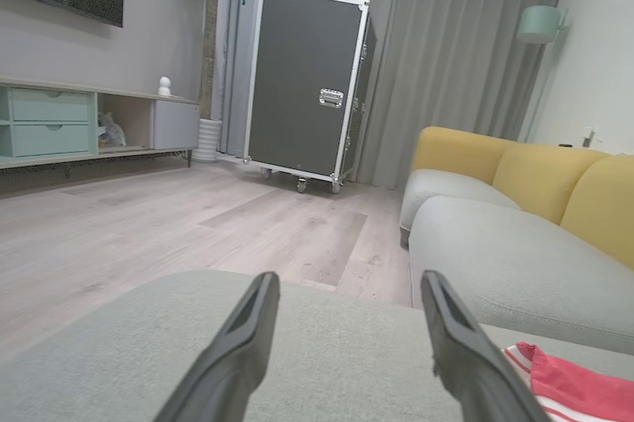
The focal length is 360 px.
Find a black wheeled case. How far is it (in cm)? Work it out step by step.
Location: (307, 90)
Opposite edges: (252, 82), (357, 99)
Apparent size = √((357 - 252)² + (99 - 82)²) = 106 px
True size ≈ 73.7 cm
Depth = focal length · true size / apparent size = 360 · 73.7 / 106 = 250.3 cm
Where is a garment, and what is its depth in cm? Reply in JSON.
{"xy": [584, 409], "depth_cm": 27.2}
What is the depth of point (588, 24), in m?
2.434
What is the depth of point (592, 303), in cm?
65.4
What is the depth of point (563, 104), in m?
2.580
